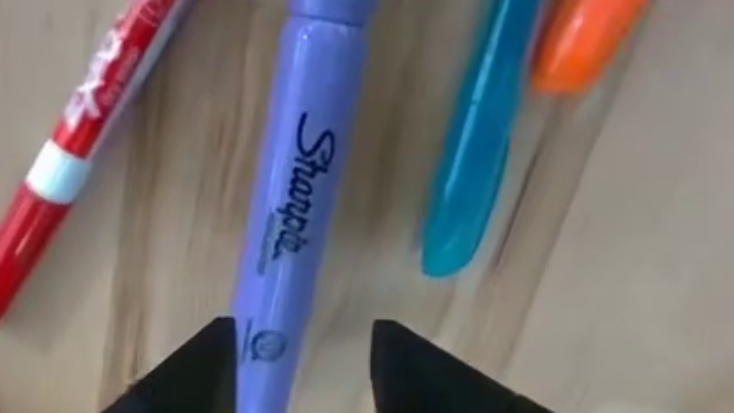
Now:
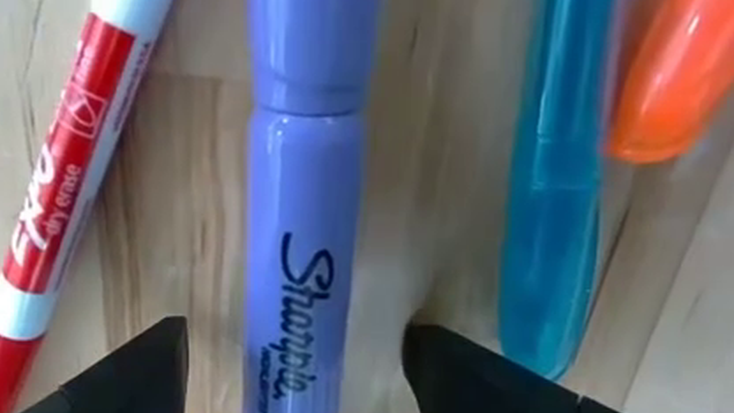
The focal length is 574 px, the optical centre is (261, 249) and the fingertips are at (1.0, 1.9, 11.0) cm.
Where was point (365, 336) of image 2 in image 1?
[339, 234]
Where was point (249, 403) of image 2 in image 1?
[249, 263]
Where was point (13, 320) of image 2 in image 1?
[52, 183]
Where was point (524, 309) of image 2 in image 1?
[447, 207]
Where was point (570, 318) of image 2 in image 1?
[478, 220]
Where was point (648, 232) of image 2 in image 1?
[553, 160]
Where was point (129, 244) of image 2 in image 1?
[157, 136]
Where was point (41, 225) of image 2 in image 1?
[98, 96]
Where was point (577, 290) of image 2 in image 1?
[488, 196]
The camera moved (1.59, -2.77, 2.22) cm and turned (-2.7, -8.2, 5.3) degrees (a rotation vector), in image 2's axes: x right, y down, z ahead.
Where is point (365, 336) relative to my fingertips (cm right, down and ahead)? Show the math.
In image 1: (339, 234)
Lens distortion: small
Without the rotation = (339, 234) rotated by (2.7, 8.2, -5.3) degrees = (422, 195)
Parallax in y = 195 - 336 = -141 px
Pixels from centre = 195 - 249 = -54 px
Depth = (focal length · move down - pixels from centre · move ahead) / parallax = (574 · (-2.77) - (-54) · 2.22) / (-141) = (-1589.98 - (-119.88)) / (-141) = -1470.1 / (-141) = 10.4 cm
Right of the camera = (x - centre x) · depth / focal length = (365 - 261) · 10.4 / 574 = 1.9 cm
Down from the camera = (y - centre y) · depth / focal length = (336 - 249) · 10.4 / 574 = 1.6 cm
From the fingertips = (right, down, depth) - fingertips = (1.9, 1.6, 10.4) - (1.0, 1.9, 11.0) = (0.9, -0.3, -0.6) cm
If I closed now, would that point be between the fingertips? yes
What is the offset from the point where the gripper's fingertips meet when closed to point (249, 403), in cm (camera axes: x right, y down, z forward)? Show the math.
In image 1: (249, 263)
Lens distortion: small
Without the rotation = (249, 263) rotated by (2.7, 8.2, -5.3) degrees = (331, 233)
Parallax in y = 233 - 403 = -170 px
Pixels from centre = 233 - 249 = -16 px
Depth = (focal length · move down - pixels from centre · move ahead) / parallax = (574 · (-2.77) - (-16) · 2.22) / (-170) = (-1589.98 - (-35.52)) / (-170) = -1554.46 / (-170) = 9.1 cm
Right of the camera = (x - centre x) · depth / focal length = (249 - 261) · 9.1 / 574 = -0.2 cm
Down from the camera = (y - centre y) · depth / focal length = (403 - 249) · 9.1 / 574 = 2.4 cm
From the fingertips = (right, down, depth) - fingertips = (-0.2, 2.4, 9.1) - (1.0, 1.9, 11.0) = (-1.2, 0.5, -1.9) cm
If I closed now, would that point be between the fingertips? yes
